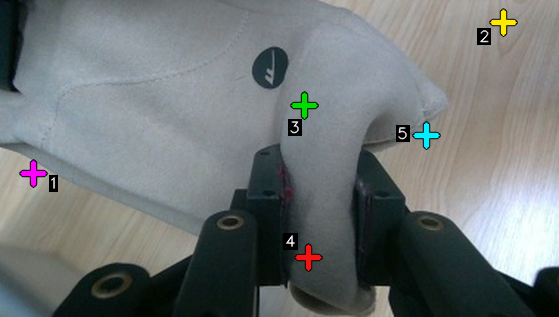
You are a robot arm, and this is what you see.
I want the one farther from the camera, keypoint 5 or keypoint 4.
Keypoint 5

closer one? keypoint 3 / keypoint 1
Keypoint 3

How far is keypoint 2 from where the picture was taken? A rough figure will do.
9 in

